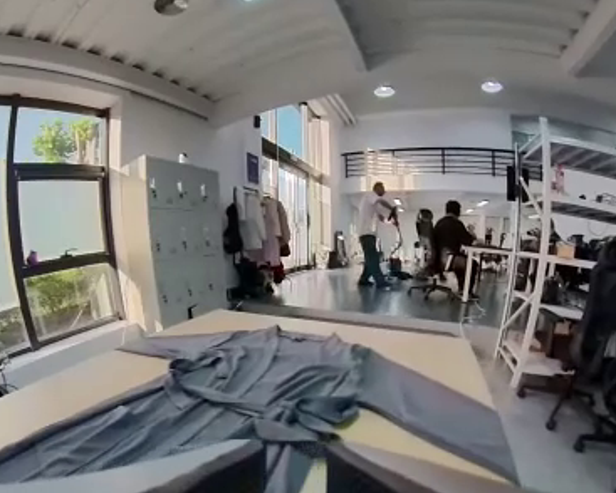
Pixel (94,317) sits 1.98 meters from the camera.
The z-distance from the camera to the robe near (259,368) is 0.51 meters.
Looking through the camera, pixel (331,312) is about 2.75 meters away.
